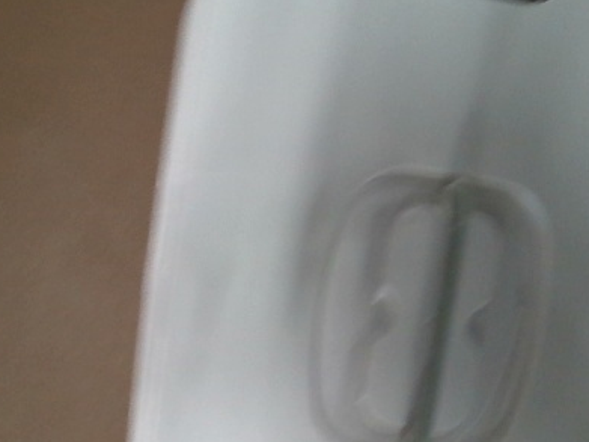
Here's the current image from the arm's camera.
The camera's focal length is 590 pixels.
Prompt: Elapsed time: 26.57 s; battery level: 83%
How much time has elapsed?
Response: The elapsed time is 26.57 s.

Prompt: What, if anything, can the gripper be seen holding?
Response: The gripper can't be seen holding anything.

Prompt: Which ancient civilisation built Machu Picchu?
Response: The Inca

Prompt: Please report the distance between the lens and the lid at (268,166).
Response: 22 centimetres

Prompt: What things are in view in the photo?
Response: A white object with a rounded moulded recess and a grey bar across it, a plain brown surface, and a bit of something dark at the top edge.

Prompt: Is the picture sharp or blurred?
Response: Blurred

